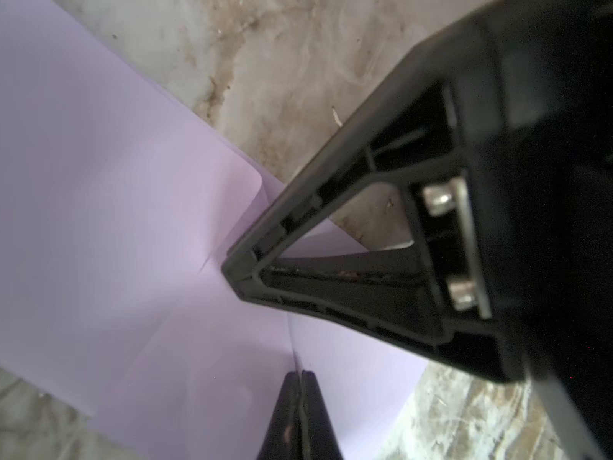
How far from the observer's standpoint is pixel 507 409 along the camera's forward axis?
4.39 inches

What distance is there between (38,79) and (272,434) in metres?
0.129

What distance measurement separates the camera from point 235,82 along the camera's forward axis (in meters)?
0.099

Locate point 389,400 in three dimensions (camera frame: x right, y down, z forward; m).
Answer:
(0.034, 0.065, 0.103)

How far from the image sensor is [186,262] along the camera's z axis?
92 millimetres

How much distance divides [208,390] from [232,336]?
0.020 m

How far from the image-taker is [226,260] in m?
0.083

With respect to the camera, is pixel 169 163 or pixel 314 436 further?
pixel 169 163

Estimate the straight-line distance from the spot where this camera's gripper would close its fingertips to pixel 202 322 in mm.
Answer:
43

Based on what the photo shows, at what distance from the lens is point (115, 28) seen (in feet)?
0.306

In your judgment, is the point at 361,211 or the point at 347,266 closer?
the point at 347,266

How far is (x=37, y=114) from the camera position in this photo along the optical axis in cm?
8.8

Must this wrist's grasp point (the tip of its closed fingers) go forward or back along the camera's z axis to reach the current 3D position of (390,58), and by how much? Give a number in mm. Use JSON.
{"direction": "forward", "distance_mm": 18}

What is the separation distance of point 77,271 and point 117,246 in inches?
0.58

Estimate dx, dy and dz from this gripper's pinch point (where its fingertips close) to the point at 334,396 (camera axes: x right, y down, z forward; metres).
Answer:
(0.013, 0.006, 0.008)

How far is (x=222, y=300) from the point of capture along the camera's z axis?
0.307 feet

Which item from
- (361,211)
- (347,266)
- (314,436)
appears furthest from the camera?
(361,211)

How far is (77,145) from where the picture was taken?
0.293 ft

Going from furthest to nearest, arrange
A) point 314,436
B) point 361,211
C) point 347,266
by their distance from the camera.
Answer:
point 361,211
point 347,266
point 314,436

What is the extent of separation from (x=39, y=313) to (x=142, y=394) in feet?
0.140

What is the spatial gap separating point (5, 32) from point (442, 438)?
0.701ft

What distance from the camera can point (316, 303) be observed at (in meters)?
0.079

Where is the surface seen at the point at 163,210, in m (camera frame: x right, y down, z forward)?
(-0.051, -0.006, 0.092)

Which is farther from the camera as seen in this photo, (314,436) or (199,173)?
(199,173)

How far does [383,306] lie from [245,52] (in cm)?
9.8

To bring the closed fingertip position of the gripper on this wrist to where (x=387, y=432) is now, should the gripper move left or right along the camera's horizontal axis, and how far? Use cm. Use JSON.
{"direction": "right", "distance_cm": 3.5}

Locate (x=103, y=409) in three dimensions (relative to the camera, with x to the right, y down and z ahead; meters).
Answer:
(-0.070, 0.058, 0.085)
